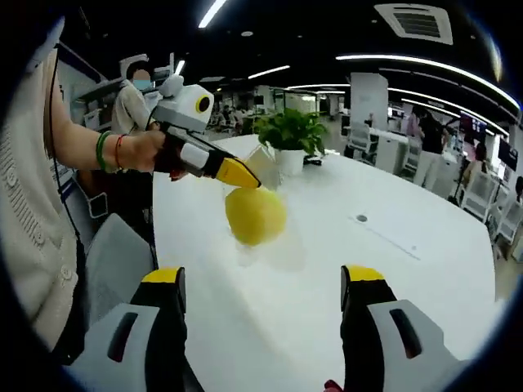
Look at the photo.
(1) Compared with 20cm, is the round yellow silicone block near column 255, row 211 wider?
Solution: no
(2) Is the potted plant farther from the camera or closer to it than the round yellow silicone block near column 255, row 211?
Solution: farther
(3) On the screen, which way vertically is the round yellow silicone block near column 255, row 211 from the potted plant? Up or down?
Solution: down
